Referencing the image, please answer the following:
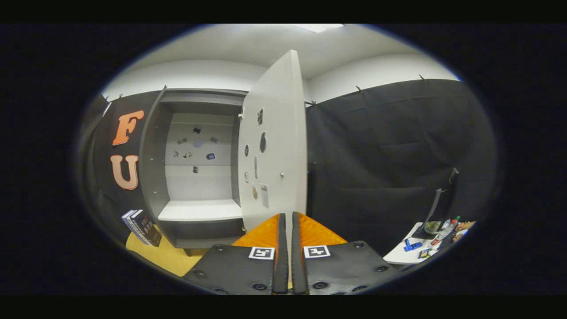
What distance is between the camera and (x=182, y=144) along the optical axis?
24.17 inches

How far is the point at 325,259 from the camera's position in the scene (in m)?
0.061

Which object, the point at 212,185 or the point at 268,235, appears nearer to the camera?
the point at 268,235

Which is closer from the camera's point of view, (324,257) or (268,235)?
(324,257)

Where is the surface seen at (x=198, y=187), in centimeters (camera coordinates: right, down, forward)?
(-47.2, 13.6, 66.3)

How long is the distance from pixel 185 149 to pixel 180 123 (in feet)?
0.559

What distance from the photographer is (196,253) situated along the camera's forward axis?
0.423 meters

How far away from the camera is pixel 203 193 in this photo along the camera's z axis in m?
0.682

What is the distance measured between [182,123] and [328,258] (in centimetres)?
85.9

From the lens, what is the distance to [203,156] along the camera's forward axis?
0.685m

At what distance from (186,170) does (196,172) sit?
0.204 ft

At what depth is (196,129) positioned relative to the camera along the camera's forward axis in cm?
65.8

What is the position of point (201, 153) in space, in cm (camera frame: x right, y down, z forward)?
(-45.7, -7.5, 67.8)

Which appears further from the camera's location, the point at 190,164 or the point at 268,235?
the point at 190,164

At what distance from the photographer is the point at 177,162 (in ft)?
1.956

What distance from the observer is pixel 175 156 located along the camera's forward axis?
589mm
